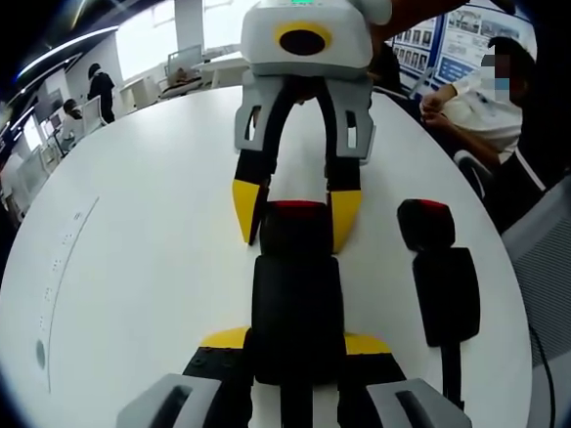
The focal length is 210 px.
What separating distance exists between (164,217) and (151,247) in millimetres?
36

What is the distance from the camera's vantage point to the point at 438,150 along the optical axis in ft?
0.943

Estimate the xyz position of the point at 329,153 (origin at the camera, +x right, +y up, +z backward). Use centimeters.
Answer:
(3.0, 4.1, -13.5)

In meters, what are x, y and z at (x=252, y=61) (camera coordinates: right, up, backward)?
(-0.023, 0.107, -0.113)

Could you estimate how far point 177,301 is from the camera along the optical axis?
13.0 centimetres

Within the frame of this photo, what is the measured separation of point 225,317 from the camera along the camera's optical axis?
124 millimetres

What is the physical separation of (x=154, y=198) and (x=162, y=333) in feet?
0.497

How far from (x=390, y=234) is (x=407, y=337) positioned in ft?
0.303

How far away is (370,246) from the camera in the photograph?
0.160 m

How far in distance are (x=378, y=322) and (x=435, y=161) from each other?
0.277 m

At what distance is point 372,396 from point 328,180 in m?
0.127

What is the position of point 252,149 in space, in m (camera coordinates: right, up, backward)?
(-0.023, 0.045, -0.140)

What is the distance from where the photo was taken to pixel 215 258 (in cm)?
15.5

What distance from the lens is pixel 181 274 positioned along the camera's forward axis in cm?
14.5

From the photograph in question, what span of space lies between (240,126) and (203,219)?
0.299 ft

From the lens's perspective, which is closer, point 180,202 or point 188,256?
point 188,256

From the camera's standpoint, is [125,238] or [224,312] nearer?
[224,312]

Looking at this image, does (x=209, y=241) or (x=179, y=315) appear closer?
(x=179, y=315)

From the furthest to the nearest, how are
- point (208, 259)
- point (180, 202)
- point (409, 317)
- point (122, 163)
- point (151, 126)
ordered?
point (151, 126) → point (122, 163) → point (180, 202) → point (208, 259) → point (409, 317)

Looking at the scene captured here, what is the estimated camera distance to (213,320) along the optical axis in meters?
0.122

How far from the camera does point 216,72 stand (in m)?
1.514

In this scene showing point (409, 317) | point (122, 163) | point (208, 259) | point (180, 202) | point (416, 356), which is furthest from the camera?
point (122, 163)

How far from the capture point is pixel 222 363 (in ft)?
0.219
